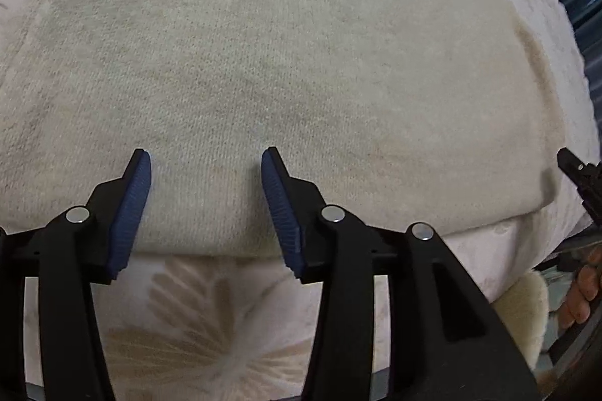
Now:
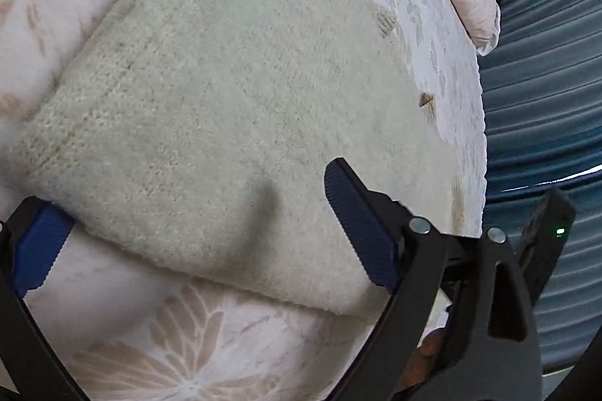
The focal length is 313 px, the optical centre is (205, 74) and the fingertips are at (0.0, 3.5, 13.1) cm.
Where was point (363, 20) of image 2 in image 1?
out of view
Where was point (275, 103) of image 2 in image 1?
[165, 69]
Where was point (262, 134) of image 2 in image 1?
[157, 105]
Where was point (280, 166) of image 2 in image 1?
[191, 127]
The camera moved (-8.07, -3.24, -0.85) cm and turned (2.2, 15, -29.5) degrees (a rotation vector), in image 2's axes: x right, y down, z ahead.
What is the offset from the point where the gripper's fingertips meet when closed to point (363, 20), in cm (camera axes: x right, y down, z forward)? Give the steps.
Same point in image 1: out of view, so can't triangulate
Depth by eye ≈ 24.0 cm
Right of the camera ≈ 13.5 cm
Down from the camera ≈ -4.6 cm
From the fingertips = (right, down, depth) − fingertips = (13.5, -4.6, 24.0) − (0.0, 3.5, 13.1) = (13.5, -8.1, 10.9) cm
Would closing now pinch that exact spot? no
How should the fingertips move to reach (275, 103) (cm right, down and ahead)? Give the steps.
Same point in image 1: (165, 69)
Lens distortion: small
With the camera's turn undone = (165, 69) rotated by (-2.2, -15, 29.5) degrees = (86, 39)
Disparity in x = 86 − 275 = -189 px
Pixels from centre = 86 − 205 = -119 px
Depth = (focal length × move right − pixels from centre × move ahead) / disparity = (313 × (-8.07) − (-119) × (-0.85)) / (-189) = (-2525.91 − 101.15) / (-189) = -2627.06 / (-189) = 13.9 cm
Right of the camera = (x − centre x) × depth / focal length = (275 − 205) × 13.9 / 313 = 3.1 cm
Down from the camera = (y − centre y) × depth / focal length = (103 − 74) × 13.9 / 313 = 1.3 cm
From the fingertips = (right, down, depth) − fingertips = (3.1, 1.3, 13.9) − (0.0, 3.5, 13.1) = (3.1, -2.2, 0.8) cm
Would closing now pinch that exact spot? no
